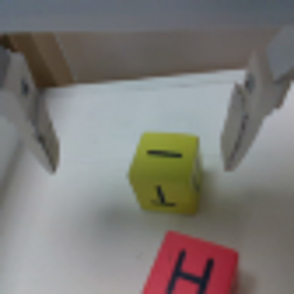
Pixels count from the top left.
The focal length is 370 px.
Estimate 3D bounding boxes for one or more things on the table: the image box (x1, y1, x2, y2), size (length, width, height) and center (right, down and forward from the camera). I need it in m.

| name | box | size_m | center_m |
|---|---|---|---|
| yellow letter cube | [130, 133, 203, 214] | [0.034, 0.032, 0.037] | [0.013, 0.017, 0.211] |

